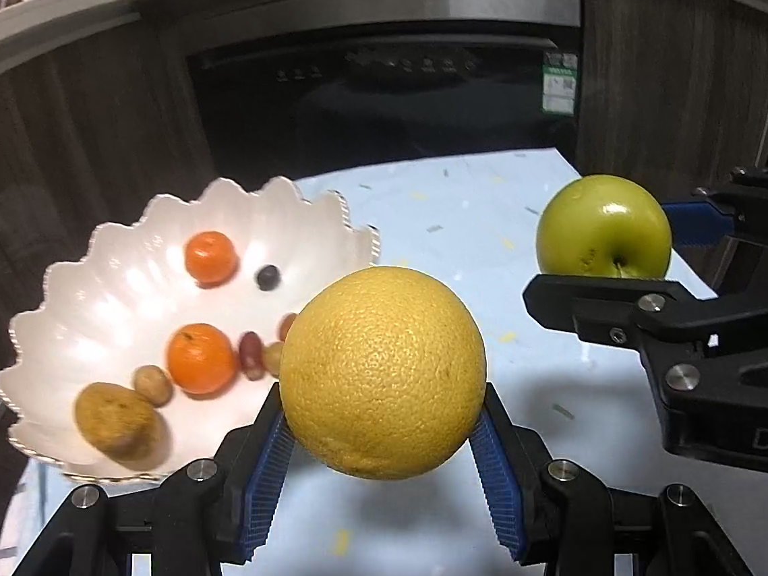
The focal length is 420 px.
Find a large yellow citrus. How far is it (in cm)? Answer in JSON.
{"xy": [384, 364], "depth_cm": 8.8}
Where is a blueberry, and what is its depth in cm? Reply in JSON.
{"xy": [268, 276], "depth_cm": 31.9}
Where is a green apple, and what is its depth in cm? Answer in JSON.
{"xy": [601, 227], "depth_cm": 11.0}
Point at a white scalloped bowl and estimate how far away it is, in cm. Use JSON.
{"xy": [110, 309], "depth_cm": 29.6}
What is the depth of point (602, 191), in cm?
11.4
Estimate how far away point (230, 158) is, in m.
0.658
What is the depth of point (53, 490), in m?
0.188
